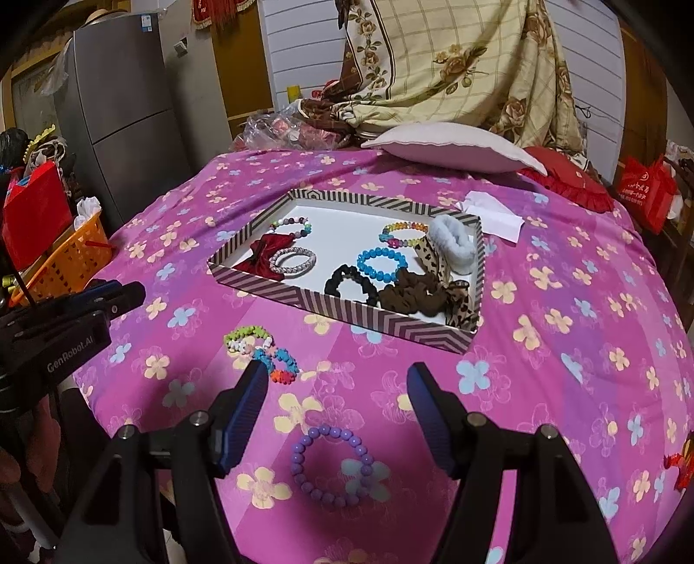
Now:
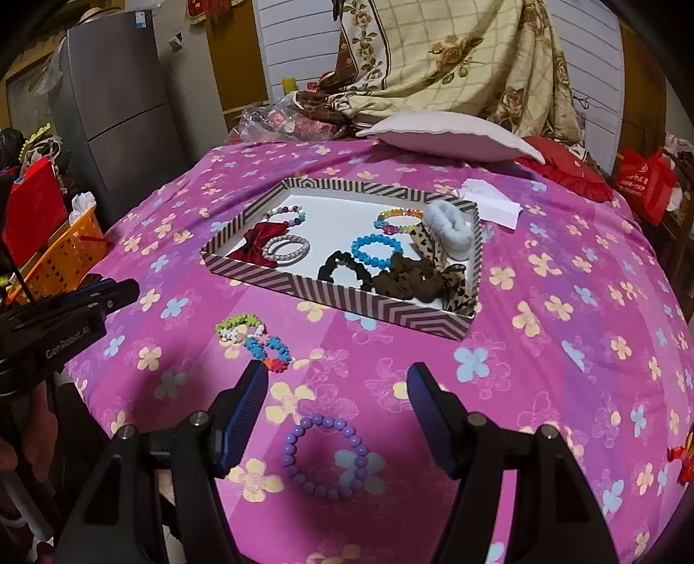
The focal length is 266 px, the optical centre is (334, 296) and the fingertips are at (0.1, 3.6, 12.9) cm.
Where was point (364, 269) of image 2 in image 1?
[369, 283]
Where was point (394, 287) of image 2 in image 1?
[399, 301]
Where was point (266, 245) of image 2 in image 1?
[273, 257]
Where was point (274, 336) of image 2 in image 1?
[282, 348]
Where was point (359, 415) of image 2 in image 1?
[364, 426]
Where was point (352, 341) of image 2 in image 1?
[358, 354]
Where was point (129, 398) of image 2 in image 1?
[136, 406]
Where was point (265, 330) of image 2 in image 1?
[273, 342]
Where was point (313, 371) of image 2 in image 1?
[320, 383]
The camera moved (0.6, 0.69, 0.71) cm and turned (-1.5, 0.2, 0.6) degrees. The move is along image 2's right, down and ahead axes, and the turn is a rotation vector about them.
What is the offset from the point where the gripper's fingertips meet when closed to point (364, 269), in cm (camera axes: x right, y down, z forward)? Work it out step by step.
Match in image 1: (369, 283)
Lens distortion: small
With the camera's turn undone = (369, 283) rotated by (1.5, -0.2, -0.6) degrees = (368, 276)
Disparity in y = 276 - 269 = 7 px, too small to triangulate
Depth ~ 29.2 cm
Right of the camera = (x - centre x) * depth / focal length = (364 - 334) * 29.2 / 266 = 3.3 cm
Down from the camera = (y - centre y) * depth / focal length = (269 - 296) * 29.2 / 266 = -3.0 cm
Offset = (right, down, depth) - fingertips = (3.3, -3.0, 29.2) - (0.1, 3.6, 12.9) = (3.2, -6.6, 16.3) cm
Is that point where the fingertips would close? no
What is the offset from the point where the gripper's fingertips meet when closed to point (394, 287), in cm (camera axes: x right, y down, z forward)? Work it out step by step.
Match in image 1: (399, 301)
Lens distortion: small
With the camera's turn undone = (399, 301) rotated by (1.5, -0.2, -0.6) degrees = (398, 293)
Disparity in y = 293 - 287 = 6 px, too small to triangulate
Depth ~ 26.0 cm
Right of the camera = (x - centre x) * depth / focal length = (394 - 334) * 26.0 / 266 = 5.9 cm
Down from the camera = (y - centre y) * depth / focal length = (287 - 296) * 26.0 / 266 = -0.9 cm
Offset = (right, down, depth) - fingertips = (5.9, -0.9, 26.0) - (0.1, 3.6, 12.9) = (5.8, -4.5, 13.1) cm
Is that point where the fingertips would close? no
